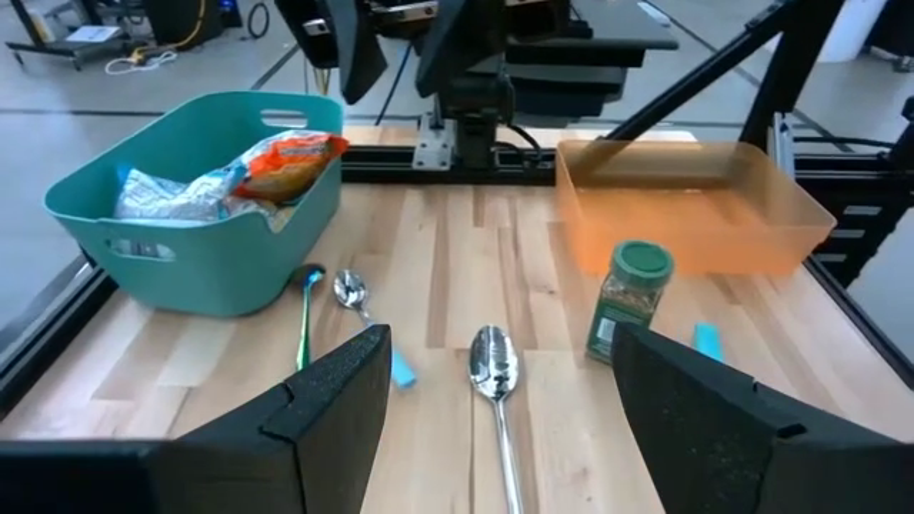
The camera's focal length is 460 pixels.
**Question:** Q: lateral offset of the packets located at 272,160 from the end effector's fingertips. (Unit: m) Positive means right.
**Answer:** -0.193

**Question:** What advance is still needed to bring the fingertips level with the packets located at 272,160? (Unit: m)
**Answer:** 0.351

